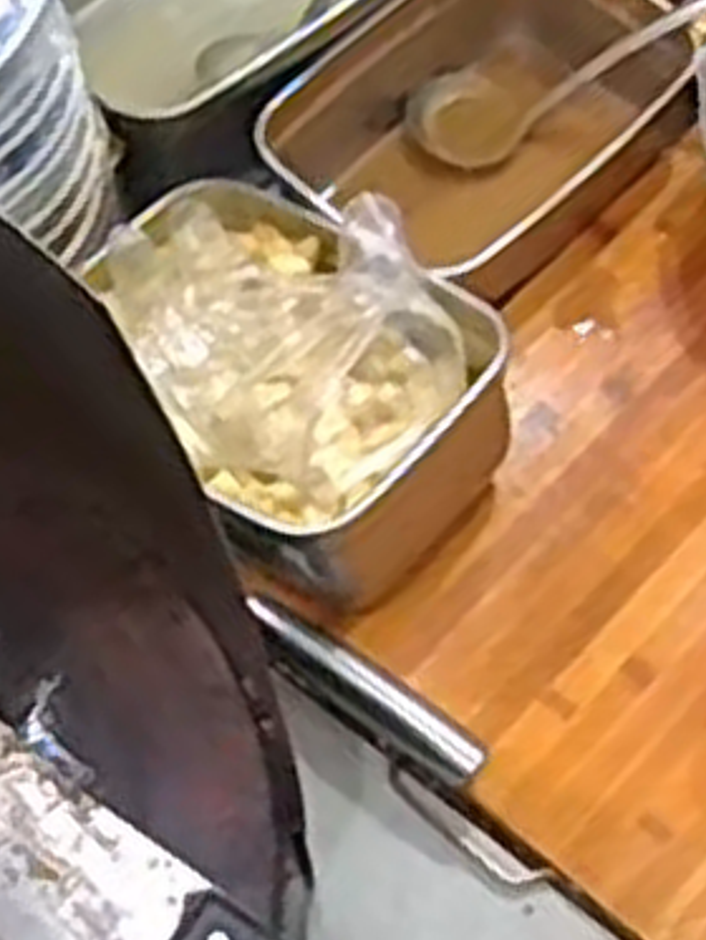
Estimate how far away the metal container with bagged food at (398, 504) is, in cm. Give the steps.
Endpoints: (318, 216), (321, 605)
True span ~ 16.9 cm
Apparent span = sqrt((321 - 318)**2 + (605 - 216)**2) = 389 px
Focal length ~ 1750 px
Distance from the camera = focal length * true span / apparent span = 1750 * 16.9 / 389 = 76.0 cm
